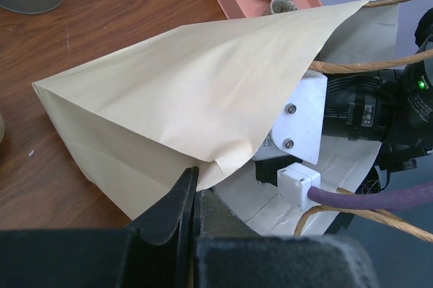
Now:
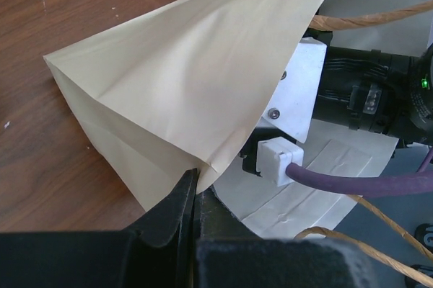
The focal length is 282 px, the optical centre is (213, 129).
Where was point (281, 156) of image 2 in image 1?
moved
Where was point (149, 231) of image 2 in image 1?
on the gripper
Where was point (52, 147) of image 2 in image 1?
[72, 174]
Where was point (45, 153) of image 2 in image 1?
[65, 179]
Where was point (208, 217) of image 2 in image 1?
on the gripper
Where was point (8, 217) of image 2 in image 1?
hidden
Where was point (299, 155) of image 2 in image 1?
moved
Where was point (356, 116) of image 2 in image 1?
moved
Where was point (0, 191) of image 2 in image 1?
[21, 218]
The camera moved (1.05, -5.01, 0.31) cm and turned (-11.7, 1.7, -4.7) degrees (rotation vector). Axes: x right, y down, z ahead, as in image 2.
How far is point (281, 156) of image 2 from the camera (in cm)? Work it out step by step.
In image 1: it moved, so can't triangulate
Estimated depth ≈ 13.3 cm
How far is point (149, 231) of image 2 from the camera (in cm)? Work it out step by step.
In image 1: it moves with the camera, so can't triangulate
Estimated depth ≈ 7.3 cm
